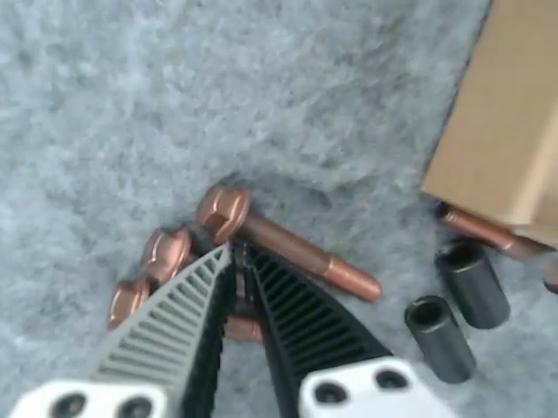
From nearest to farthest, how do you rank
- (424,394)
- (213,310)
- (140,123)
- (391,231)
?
1. (424,394)
2. (213,310)
3. (140,123)
4. (391,231)

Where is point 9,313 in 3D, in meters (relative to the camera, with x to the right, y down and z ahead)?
(-0.086, 0.033, 0.126)

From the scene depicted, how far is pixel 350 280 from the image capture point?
14.2cm

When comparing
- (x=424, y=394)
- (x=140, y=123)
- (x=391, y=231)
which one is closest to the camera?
(x=424, y=394)

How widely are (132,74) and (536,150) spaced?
115 mm

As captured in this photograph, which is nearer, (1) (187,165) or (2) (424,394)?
(2) (424,394)

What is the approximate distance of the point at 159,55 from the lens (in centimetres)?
12.0

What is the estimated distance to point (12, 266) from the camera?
12.3 centimetres

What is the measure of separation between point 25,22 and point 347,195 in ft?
0.37

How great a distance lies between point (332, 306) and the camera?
9.7 centimetres

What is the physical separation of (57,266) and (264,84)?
0.289 feet

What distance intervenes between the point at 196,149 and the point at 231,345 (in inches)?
2.84

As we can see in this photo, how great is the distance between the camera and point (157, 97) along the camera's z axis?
122 mm

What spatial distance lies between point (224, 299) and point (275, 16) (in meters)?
0.09

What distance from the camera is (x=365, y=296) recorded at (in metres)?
0.15

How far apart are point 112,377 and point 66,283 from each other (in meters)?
0.06

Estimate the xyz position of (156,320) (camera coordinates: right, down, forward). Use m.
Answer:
(-0.029, 0.026, 0.093)

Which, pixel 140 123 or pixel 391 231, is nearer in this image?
pixel 140 123

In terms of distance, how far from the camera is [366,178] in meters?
0.14

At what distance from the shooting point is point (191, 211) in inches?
5.15

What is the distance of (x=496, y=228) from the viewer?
148mm

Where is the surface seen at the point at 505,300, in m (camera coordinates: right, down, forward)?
(0.088, 0.034, 0.152)

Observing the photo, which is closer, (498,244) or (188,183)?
(188,183)
